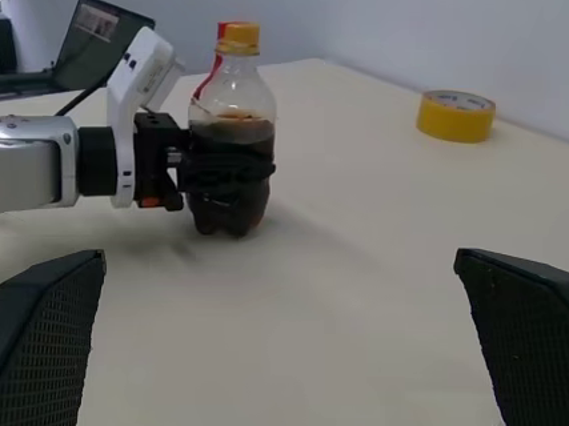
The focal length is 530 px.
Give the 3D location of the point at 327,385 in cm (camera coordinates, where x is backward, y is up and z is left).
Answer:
(-29.4, -9.6, -2.3)

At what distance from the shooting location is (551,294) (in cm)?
7.9

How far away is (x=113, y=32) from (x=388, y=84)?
47.1 cm

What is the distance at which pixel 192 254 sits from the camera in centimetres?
38.5

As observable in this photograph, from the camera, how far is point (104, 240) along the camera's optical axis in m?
0.387

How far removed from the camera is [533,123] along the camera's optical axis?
723 mm

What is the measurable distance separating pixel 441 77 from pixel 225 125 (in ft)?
1.737

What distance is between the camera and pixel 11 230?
1.251 ft

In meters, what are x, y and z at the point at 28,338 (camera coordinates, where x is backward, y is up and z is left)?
(-0.064, -0.016, 0.033)

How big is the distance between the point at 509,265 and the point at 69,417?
7.7cm

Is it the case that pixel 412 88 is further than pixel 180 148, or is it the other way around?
pixel 412 88

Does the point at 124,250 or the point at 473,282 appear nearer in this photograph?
the point at 473,282

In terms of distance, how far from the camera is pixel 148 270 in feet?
1.192

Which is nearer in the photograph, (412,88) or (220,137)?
(220,137)

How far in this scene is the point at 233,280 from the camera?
0.366 meters

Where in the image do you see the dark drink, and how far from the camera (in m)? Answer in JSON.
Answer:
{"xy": [231, 143], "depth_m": 0.363}

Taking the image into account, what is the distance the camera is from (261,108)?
0.370 meters

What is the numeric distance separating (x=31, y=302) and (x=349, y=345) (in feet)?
0.902
